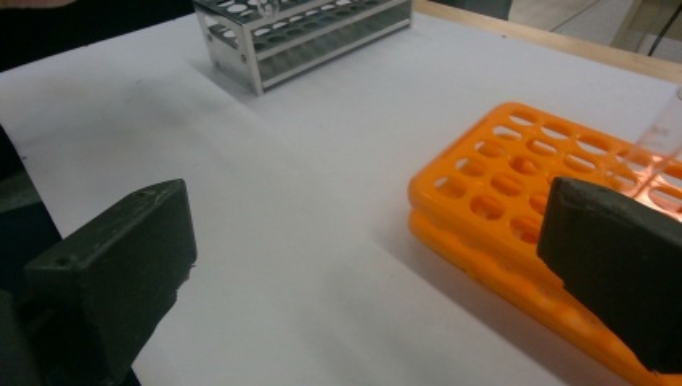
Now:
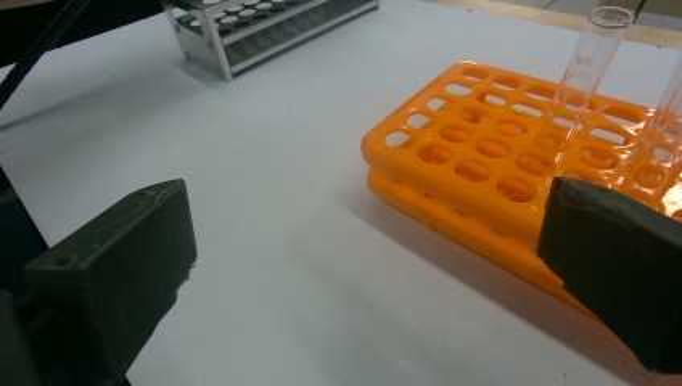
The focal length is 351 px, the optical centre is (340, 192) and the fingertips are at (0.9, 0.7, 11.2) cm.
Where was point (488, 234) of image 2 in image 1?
[536, 294]
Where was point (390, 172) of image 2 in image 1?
[437, 220]
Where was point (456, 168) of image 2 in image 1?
[510, 226]
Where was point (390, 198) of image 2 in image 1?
[433, 244]
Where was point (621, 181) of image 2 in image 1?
out of view
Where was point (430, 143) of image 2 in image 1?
[481, 195]
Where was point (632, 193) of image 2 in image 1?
out of view
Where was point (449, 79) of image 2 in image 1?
[496, 121]
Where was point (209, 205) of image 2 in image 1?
[241, 232]
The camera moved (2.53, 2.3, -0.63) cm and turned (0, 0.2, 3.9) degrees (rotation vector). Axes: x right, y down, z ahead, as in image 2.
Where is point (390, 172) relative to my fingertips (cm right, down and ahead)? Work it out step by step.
Match in image 1: (437, 220)
Lens distortion: small
Corrected for the turn = (437, 220) rotated by (0, -0.2, -3.9) degrees = (437, 213)
Disparity in x = 437 - 390 = 47 px
Pixels from centre = 437 - 340 = 97 px
Depth = (focal length × move right - pixels from centre × move ahead) / disparity = (351 × 2.53 - 97 × (-0.63)) / 47 = (888.03 - (-61.11)) / 47 = 949.14 / 47 = 20.2 cm
Right of the camera = (x - centre x) × depth / focal length = (390 - 340) × 20.2 / 351 = 2.9 cm
Down from the camera = (y - centre y) × depth / focal length = (172 - 192) × 20.2 / 351 = -1.2 cm
From the fingertips = (right, down, depth) - fingertips = (2.9, -1.2, 20.2) - (0.9, 0.7, 11.2) = (2.0, -1.9, 9.0) cm
Would the fingertips close on that exact spot? no
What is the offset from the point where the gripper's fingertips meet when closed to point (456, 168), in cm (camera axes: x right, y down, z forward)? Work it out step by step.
Match in image 1: (510, 226)
Lens distortion: small
Corrected for the turn = (510, 226) rotated by (0, -0.2, -3.9) degrees = (510, 214)
Disparity in x = 510 - 456 = 54 px
Pixels from centre = 510 - 340 = 170 px
Depth = (focal length × move right - pixels from centre × move ahead) / disparity = (351 × 2.53 - 170 × (-0.63)) / 54 = (888.03 - (-107.1)) / 54 = 995.13 / 54 = 18.4 cm
Right of the camera = (x - centre x) × depth / focal length = (456 - 340) × 18.4 / 351 = 6.1 cm
Down from the camera = (y - centre y) × depth / focal length = (168 - 192) × 18.4 / 351 = -1.3 cm
From the fingertips = (right, down, depth) - fingertips = (6.1, -1.3, 18.4) - (0.9, 0.7, 11.2) = (5.2, -2.0, 7.2) cm
Would the fingertips close on that exact spot? no
